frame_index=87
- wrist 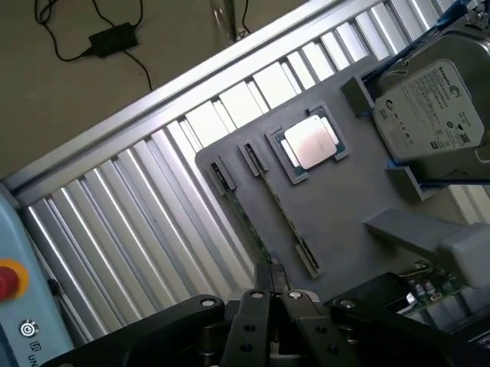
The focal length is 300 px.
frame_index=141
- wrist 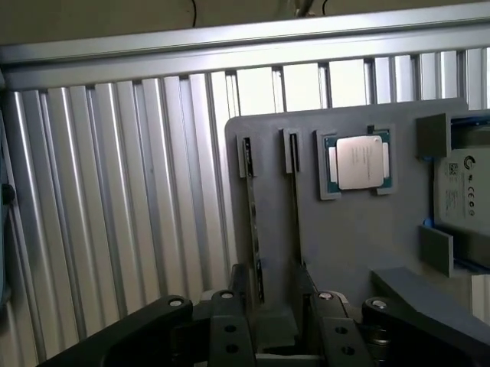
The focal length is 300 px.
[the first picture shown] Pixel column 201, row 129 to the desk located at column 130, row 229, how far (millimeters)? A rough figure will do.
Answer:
128
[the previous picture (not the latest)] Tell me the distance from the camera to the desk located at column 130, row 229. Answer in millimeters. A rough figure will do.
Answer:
313
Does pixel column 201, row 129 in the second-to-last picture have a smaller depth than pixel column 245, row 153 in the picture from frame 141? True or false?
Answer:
false
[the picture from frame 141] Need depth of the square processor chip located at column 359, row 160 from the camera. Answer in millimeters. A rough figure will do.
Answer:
244
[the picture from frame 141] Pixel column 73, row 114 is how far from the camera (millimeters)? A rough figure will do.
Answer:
258
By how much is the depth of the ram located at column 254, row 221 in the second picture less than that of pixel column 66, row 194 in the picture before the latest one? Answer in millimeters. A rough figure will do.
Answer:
51
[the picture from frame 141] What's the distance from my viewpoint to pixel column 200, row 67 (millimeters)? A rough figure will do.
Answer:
256
